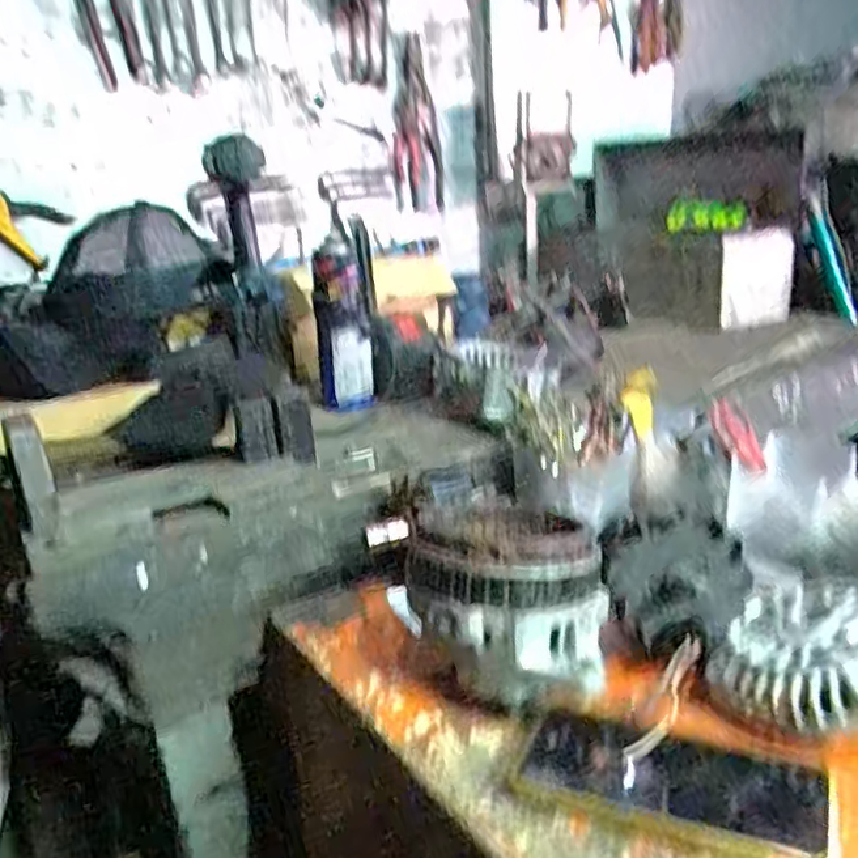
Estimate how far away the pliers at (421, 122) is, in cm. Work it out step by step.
Edge pixels: (408, 33), (421, 210)
Actual size across the view ≈ 33.3 cm
Size in the image = √((421 − 408)² + (210 − 33)²) = 177 px
Focal length ≈ 800 px
Distance = focal length × actual size / size in the image = 800 × 33.3 / 177 = 150.5 cm
